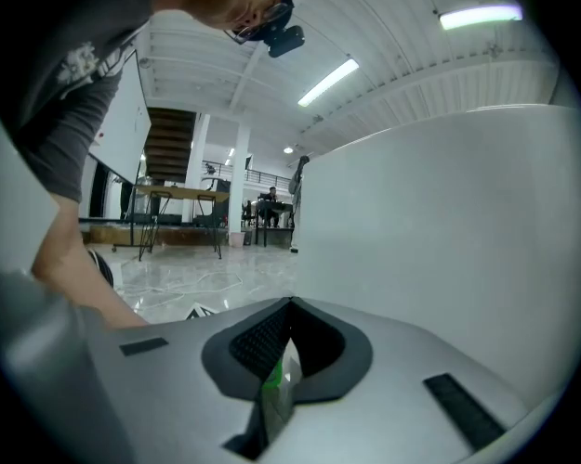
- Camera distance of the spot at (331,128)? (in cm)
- 296 cm
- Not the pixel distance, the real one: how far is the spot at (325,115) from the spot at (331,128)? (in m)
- 0.46 m
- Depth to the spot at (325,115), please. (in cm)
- 256 cm
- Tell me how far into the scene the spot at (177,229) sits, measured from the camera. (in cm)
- 204 cm
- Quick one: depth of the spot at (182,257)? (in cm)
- 139 cm
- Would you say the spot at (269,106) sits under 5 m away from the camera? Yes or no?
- yes
